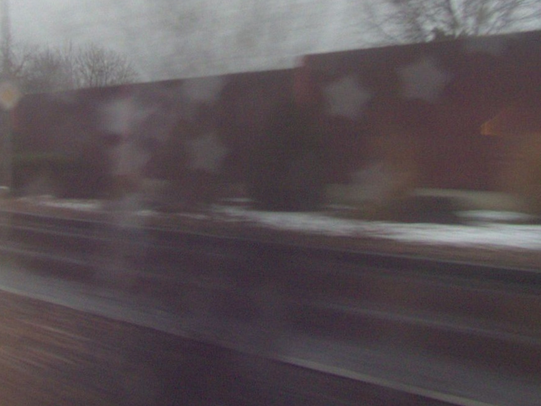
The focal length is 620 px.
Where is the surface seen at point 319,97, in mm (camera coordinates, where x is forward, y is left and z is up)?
(2466, -192, 404)

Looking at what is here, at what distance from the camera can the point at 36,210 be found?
1269 centimetres

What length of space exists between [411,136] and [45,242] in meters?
14.2

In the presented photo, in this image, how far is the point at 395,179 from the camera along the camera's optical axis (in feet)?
7.66

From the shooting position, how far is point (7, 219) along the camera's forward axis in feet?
41.0

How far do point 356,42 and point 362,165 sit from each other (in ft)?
1.95

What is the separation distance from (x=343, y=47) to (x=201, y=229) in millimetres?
7556

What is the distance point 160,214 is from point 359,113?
31.3 feet

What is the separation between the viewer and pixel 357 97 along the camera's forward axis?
260 cm

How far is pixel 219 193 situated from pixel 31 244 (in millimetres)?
4940

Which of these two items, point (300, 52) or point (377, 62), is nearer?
point (300, 52)

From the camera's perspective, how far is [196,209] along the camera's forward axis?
11483 millimetres

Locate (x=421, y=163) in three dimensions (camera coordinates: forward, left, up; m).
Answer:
(2.48, -0.56, 0.15)

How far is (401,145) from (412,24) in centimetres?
46

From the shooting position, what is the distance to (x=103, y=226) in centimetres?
1076

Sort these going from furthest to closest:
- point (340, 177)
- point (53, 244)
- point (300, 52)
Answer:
1. point (53, 244)
2. point (340, 177)
3. point (300, 52)

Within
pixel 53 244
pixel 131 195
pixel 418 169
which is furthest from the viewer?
pixel 53 244

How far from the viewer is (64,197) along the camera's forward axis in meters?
14.2

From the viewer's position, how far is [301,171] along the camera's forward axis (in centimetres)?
223

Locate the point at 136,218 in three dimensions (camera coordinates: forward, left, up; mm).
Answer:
(10979, 2409, -291)

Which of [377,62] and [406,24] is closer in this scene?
[406,24]

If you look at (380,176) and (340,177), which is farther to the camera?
(340,177)

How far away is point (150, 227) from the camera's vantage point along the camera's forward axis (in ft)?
33.5
